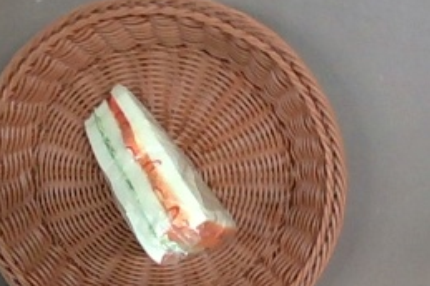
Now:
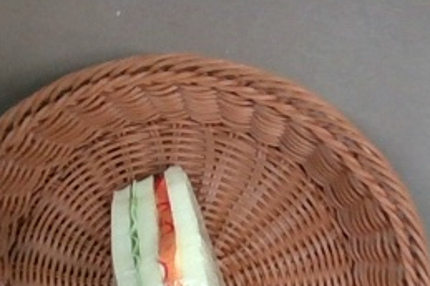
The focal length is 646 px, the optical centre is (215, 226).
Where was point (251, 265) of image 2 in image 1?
[199, 134]
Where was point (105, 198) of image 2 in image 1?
[81, 130]
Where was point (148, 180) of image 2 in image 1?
[103, 103]
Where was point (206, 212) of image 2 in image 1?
[153, 109]
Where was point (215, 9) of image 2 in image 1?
out of view
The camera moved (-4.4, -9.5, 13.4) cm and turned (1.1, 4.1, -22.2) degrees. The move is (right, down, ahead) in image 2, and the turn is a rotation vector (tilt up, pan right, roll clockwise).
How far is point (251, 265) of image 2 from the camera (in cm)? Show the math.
Match in image 1: (199, 134)
Lens distortion: small
Corrected for the turn = (199, 134) rotated by (-1.1, -4.1, 22.2) degrees = (187, 138)
Shift in y = 138 - 265 = -127 px
Pixels from centre = 138 - 226 = -88 px
Depth = (focal length * move down - pixels from centre * move ahead) / shift = (646 * (-9.5) - (-88) * 13.4) / (-127) = (-6137 - (-1179.2)) / (-127) = -4957.8 / (-127) = 39.0 cm
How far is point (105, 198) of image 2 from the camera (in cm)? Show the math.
Match in image 1: (81, 130)
Lens distortion: small
Corrected for the turn = (81, 130) rotated by (-1.1, -4.1, 22.2) degrees = (78, 88)
Shift in y = 88 - 198 = -110 px
Pixels from centre = 88 - 226 = -138 px
Depth = (focal length * move down - pixels from centre * move ahead) / shift = (646 * (-9.5) - (-138) * 13.4) / (-110) = (-6137 - (-1849.2)) / (-110) = -4287.8 / (-110) = 39.0 cm
